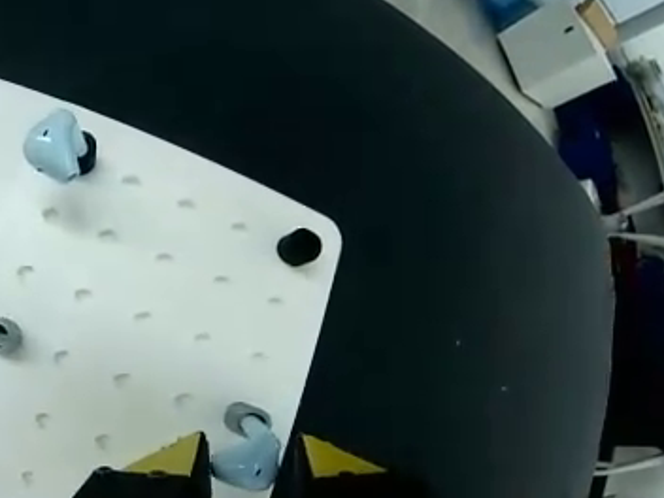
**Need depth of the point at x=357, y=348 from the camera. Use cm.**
15.8 centimeters

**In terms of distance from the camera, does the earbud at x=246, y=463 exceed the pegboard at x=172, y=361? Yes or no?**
no

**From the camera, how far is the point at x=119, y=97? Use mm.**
126 millimeters

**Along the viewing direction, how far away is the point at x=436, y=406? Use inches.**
7.0 inches

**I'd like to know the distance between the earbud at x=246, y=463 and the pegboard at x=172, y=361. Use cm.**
4.2 centimeters

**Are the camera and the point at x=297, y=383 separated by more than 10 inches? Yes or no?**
no

